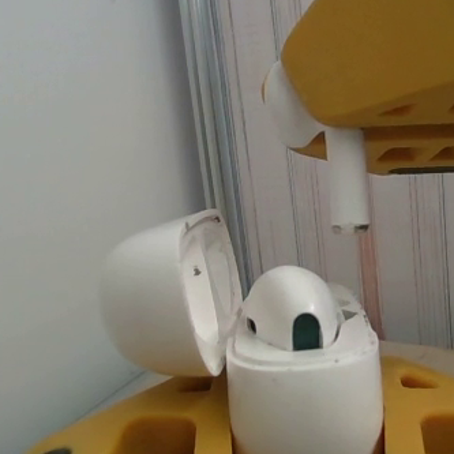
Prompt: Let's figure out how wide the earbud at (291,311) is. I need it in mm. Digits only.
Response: 13

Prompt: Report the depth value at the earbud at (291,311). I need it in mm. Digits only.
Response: 68

